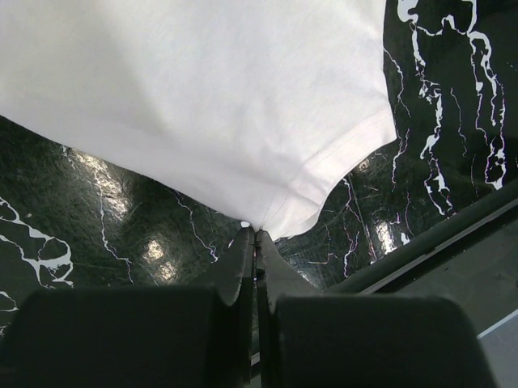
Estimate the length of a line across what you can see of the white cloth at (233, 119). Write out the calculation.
Physical size ≈ 23.6 cm
Endpoints: (10, 119), (392, 119)
Size in pixels = 392 − 10 = 382 px
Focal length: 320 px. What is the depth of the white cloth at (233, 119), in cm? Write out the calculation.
Distance = focal length × physical size / size in pixels = 320 × 23.6 / 382 = 19.8 cm
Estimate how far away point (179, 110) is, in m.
0.18
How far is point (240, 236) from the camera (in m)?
0.13
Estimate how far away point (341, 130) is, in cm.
22.1
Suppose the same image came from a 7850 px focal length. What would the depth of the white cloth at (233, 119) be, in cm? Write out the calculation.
Distance = focal length × physical size / size in pixels = 7850 × 23.6 / 382 = 485.0 cm
